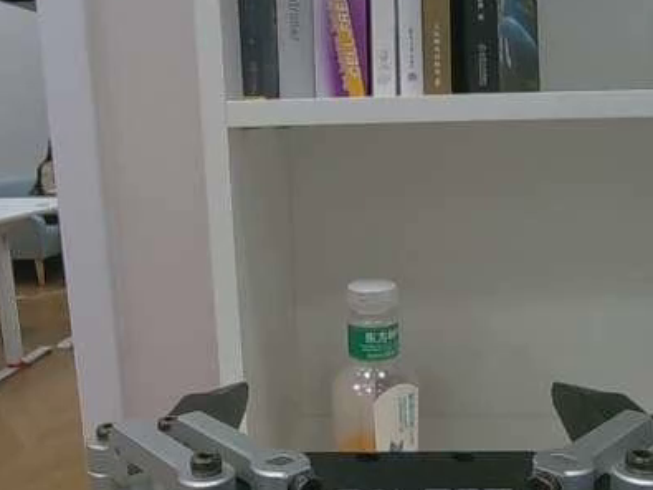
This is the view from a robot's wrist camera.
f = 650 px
**Question:** What's the distance from my viewpoint to pixel (225, 287) in mm? Leave out the unit.
**Answer:** 475

**Question:** Pixel (414, 146) or pixel (48, 408): which one is farther away from the camera?
**Answer:** pixel (48, 408)

**Question:** how far away is pixel (635, 336) from the camera in this shot
Report lengths in mm. Leave out the unit.
**Answer:** 690

**Question:** Give me the range from the camera to pixel (85, 262). Report lengths in mm. Leave out the unit.
**Answer:** 742

**Question:** Not the pixel distance, the real one: how far is pixel (552, 139) from pixel (48, 408) in mm? Leave out the unit.
**Answer:** 2538

